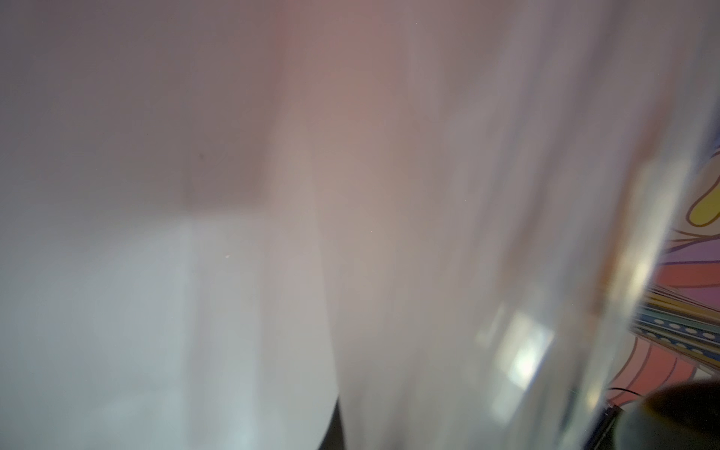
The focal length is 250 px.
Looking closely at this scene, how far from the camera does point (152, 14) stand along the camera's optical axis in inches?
3.62

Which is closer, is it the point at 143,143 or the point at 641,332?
the point at 143,143

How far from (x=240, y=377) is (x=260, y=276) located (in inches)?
2.38

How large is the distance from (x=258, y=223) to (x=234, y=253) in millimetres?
18

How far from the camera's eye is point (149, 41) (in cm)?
9.3

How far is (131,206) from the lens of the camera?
10.4cm

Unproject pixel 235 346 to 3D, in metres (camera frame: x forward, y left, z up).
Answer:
(0.141, 0.070, -0.066)

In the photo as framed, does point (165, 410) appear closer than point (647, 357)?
Yes

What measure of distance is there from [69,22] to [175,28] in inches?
1.17

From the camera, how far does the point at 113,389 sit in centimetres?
11.7

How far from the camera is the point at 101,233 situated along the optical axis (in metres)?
0.10

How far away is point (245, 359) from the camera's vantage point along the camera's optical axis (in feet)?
0.48

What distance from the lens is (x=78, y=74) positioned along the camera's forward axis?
0.09 metres

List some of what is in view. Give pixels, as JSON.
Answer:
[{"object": "zip-top bag", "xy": [350, 234]}]

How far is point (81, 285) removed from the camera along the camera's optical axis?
10.2 cm

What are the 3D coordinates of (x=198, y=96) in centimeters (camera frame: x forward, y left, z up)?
(10.4, 6.8, 4.8)

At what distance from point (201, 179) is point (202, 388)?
0.11 meters

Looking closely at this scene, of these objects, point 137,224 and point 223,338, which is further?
point 223,338
